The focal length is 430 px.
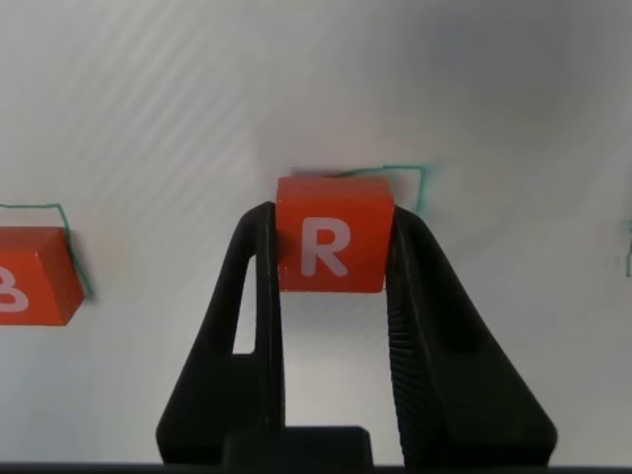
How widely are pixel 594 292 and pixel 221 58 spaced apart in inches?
5.61

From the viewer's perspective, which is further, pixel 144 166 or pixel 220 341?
pixel 144 166

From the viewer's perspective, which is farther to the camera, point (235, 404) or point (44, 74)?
point (44, 74)

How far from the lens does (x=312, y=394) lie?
6.76 inches

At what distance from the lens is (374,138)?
12.0cm

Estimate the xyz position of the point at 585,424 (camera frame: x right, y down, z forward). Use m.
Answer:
(0.114, 0.080, 0.186)

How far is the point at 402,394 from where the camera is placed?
0.306 feet

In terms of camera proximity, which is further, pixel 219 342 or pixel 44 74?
pixel 44 74

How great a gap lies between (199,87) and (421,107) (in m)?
0.06

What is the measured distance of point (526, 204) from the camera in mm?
132

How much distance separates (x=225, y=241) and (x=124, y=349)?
6.4cm

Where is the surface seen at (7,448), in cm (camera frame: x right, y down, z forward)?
(-14.2, 9.7, 18.5)

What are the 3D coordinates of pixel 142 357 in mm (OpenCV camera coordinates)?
(-67, 46, 160)

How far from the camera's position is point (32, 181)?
0.401 ft

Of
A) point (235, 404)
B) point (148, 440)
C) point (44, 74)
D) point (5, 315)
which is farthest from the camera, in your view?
point (148, 440)

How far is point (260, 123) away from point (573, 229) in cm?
10.2

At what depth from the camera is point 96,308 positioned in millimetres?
147

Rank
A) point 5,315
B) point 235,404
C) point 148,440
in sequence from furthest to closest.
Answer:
point 148,440 > point 5,315 > point 235,404

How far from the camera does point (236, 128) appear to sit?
0.12 m

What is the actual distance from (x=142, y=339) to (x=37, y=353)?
44mm

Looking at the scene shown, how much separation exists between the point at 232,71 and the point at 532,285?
0.12 m

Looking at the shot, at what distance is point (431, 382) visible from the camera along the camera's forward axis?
2.90 inches

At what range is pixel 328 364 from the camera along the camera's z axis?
0.16 m
